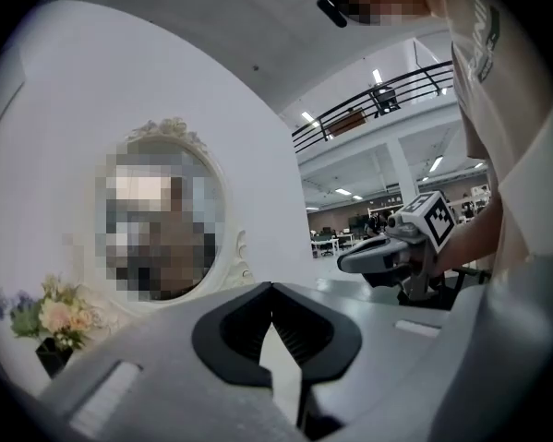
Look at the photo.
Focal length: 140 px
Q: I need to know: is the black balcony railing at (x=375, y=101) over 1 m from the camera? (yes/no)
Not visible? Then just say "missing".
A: Yes.
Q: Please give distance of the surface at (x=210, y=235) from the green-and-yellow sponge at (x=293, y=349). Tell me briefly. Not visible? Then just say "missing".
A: missing
